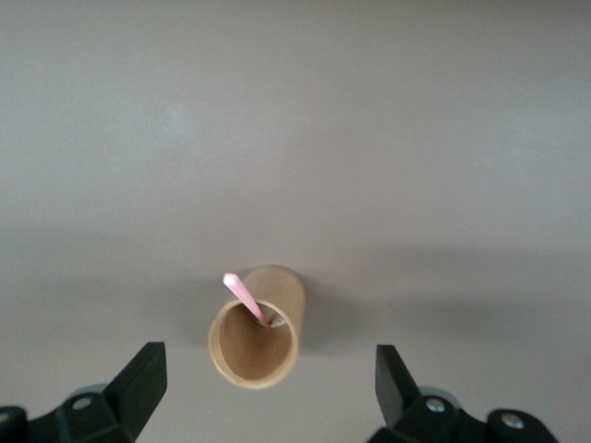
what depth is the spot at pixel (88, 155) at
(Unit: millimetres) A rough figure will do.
427 millimeters
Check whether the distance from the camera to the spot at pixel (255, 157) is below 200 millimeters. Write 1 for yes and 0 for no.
0
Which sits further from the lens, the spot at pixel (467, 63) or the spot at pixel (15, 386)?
The spot at pixel (15, 386)
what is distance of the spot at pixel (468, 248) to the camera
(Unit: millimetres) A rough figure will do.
414 millimeters
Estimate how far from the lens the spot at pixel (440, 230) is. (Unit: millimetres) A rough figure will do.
413 millimeters
